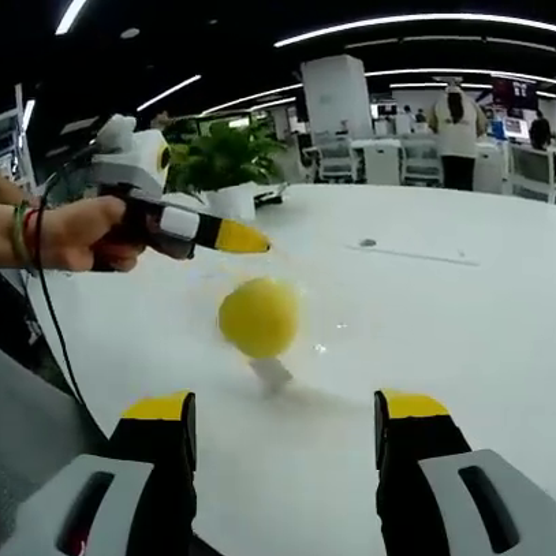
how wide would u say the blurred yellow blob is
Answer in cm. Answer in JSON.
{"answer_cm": 7.8}

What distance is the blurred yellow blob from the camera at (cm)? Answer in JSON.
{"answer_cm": 26.1}

